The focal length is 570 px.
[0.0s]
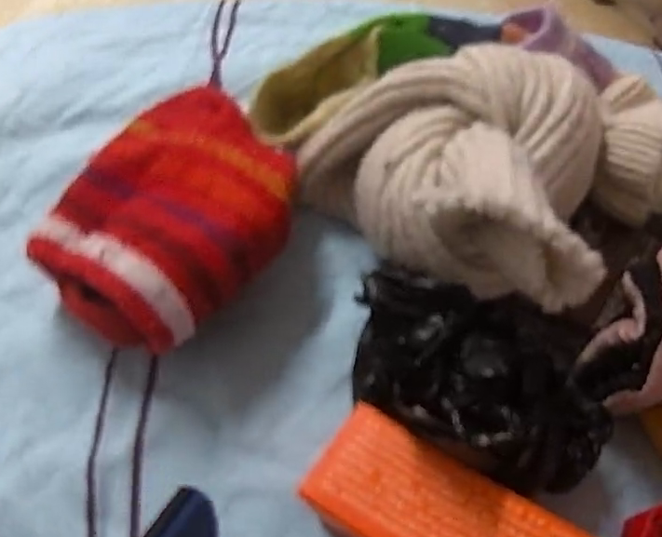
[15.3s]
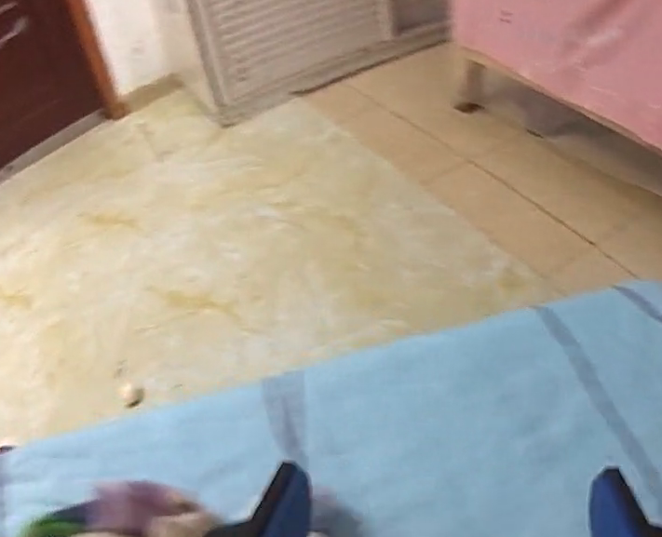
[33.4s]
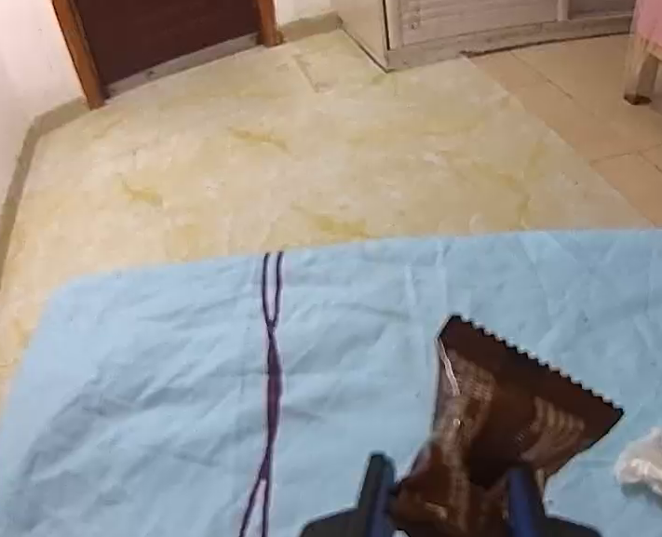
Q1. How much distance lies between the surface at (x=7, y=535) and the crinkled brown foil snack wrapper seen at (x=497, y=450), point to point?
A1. 21.3 cm

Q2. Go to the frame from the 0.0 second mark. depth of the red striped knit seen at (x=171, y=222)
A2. 14.0 cm

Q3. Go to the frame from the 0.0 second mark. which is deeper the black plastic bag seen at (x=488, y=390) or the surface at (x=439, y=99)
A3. the surface at (x=439, y=99)

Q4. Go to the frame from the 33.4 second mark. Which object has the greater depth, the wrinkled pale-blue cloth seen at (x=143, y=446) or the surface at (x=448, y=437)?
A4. the wrinkled pale-blue cloth seen at (x=143, y=446)

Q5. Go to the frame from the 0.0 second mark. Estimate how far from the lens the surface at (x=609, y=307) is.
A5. 14.2 cm

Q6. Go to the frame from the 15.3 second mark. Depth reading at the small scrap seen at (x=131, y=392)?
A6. 135.8 cm

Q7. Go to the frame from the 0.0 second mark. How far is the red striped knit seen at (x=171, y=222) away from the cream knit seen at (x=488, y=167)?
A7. 7.7 cm

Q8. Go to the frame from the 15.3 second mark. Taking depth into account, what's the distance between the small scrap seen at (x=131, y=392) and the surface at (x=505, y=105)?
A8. 152.2 cm

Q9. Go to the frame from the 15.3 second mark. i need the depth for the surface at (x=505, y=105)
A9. 192.8 cm

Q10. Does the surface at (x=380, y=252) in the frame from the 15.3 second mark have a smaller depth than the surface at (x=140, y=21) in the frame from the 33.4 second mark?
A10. yes

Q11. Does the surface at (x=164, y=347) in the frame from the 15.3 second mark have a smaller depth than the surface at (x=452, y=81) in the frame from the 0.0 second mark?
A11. no

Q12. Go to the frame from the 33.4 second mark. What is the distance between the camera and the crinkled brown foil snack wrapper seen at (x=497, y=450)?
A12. 11.2 cm

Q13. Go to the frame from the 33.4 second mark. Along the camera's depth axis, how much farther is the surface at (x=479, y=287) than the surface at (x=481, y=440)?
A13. 14.0 cm

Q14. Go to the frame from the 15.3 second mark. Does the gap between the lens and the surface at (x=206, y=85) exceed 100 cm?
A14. yes

